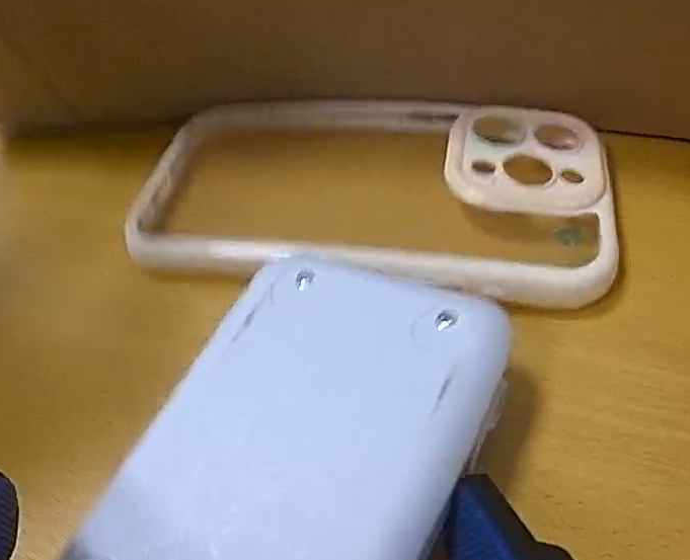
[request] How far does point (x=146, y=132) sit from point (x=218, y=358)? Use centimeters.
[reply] 16.3 centimeters.
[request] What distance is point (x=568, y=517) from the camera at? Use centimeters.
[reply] 13.2 centimeters.
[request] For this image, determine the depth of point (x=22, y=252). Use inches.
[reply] 8.8 inches.
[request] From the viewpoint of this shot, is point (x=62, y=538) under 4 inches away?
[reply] No.
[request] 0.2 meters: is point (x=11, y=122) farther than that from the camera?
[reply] Yes.
